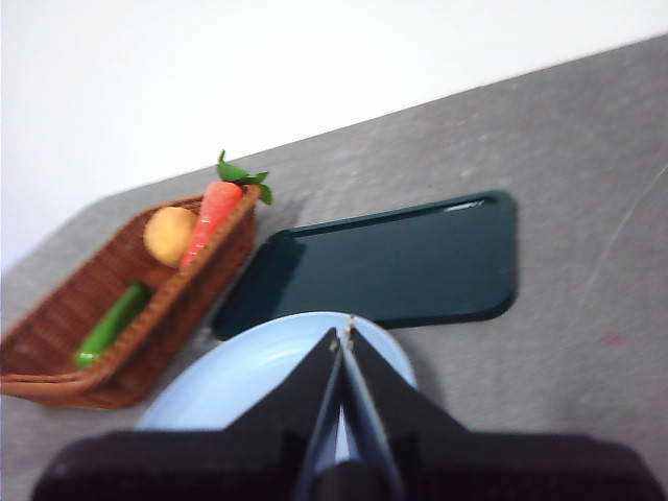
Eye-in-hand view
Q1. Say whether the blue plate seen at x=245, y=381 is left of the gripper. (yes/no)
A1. yes

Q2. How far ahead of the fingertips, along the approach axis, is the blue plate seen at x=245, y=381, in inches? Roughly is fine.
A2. 8

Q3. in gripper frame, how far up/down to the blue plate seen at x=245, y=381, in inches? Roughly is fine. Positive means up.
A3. -6

